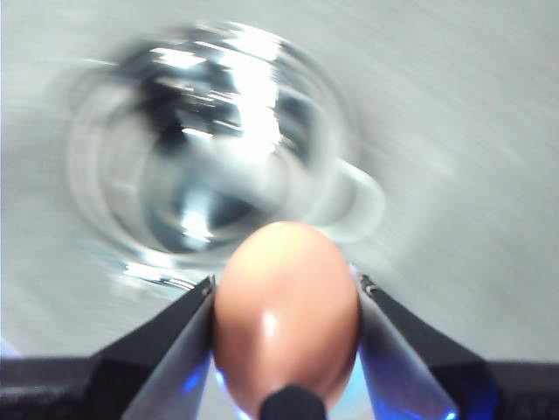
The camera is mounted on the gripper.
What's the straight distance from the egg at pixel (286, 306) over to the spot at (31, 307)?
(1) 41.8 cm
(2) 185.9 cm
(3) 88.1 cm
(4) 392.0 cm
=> (1) 41.8 cm
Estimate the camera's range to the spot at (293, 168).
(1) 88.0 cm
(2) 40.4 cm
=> (2) 40.4 cm
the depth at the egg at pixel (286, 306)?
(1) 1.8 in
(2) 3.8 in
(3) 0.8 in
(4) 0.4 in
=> (2) 3.8 in
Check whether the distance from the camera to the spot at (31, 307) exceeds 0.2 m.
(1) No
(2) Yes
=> (2) Yes
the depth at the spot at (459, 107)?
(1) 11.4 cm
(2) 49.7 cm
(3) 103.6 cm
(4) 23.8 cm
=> (2) 49.7 cm
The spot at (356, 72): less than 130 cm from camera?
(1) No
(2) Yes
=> (2) Yes
